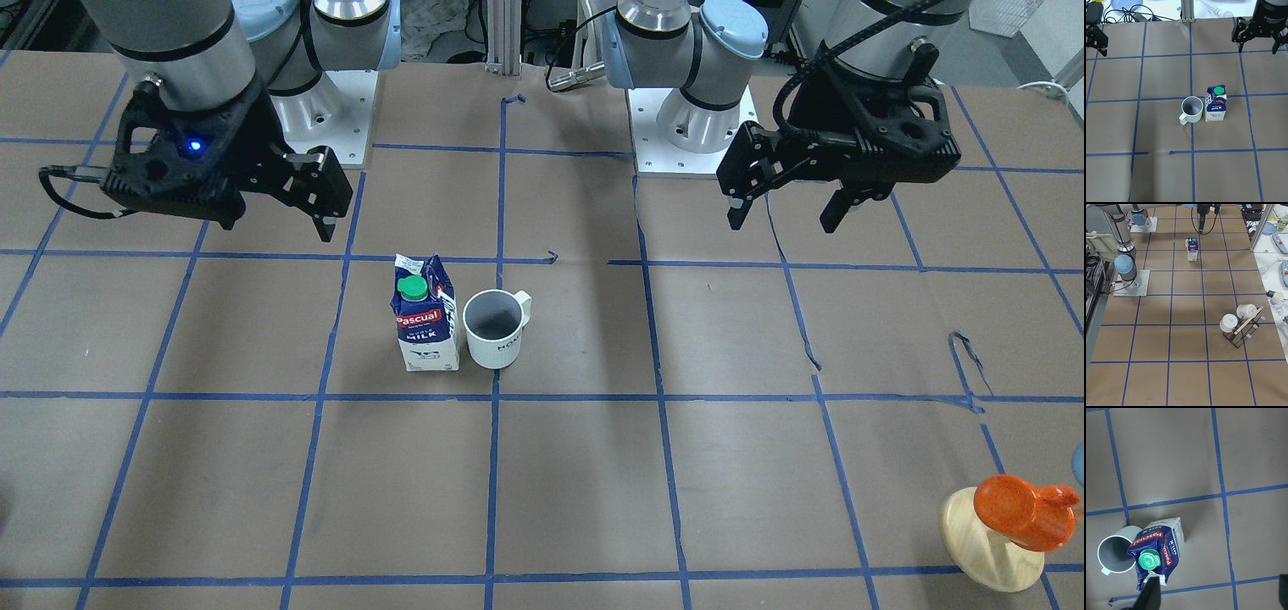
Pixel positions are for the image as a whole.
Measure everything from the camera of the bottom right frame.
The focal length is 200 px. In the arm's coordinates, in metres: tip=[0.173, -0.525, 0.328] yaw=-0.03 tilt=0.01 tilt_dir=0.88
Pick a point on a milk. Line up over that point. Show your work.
Milk: at (1157, 552)
Going straight down, the gripper lands at: (1207, 518)
Gap right in the image: about -0.086 m
Gap up in the image: about -0.027 m
Image right, in the arm's axes = (cos(yaw), sin(yaw)) = (cos(-0.03), sin(-0.03)) = (1.000, -0.030)
Image up, in the arm's axes = (-sin(yaw), cos(yaw)) = (0.030, 1.000)
Move = gap right * image right + gap up * image up = -0.086 * (1.000, -0.030) + (-0.027) * (0.030, 1.000) = (-0.087, -0.024) m
Target = tip + move = (0.173, -0.525) + (-0.087, -0.024) = (0.086, -0.549) m
Length of the move = sqrt((-0.087)^2 + (-0.024)^2) = 0.090 m
Lined up to begin with (within 0.02 m)? 0.090 >= 0.02, so no
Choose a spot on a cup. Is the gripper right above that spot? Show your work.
Cup: at (1116, 555)
Going straight down, the gripper lands at: (1207, 518)
Gap right in the image: about -0.218 m
Gap up in the image: about -0.078 m
Image right, in the arm's axes = (cos(yaw), sin(yaw)) = (cos(-0.03), sin(-0.03)) = (1.000, -0.030)
Image up, in the arm's axes = (-sin(yaw), cos(yaw)) = (0.030, 1.000)
Move = gap right * image right + gap up * image up = -0.218 * (1.000, -0.030) + (-0.078) * (0.030, 1.000) = (-0.220, -0.071) m
Target = tip + move = (0.173, -0.525) + (-0.220, -0.071) = (-0.047, -0.596) m
Length of the move = sqrt((-0.220)^2 + (-0.071)^2) = 0.231 m
Lined up (within 0.02 m)? 0.231 >= 0.02, so no
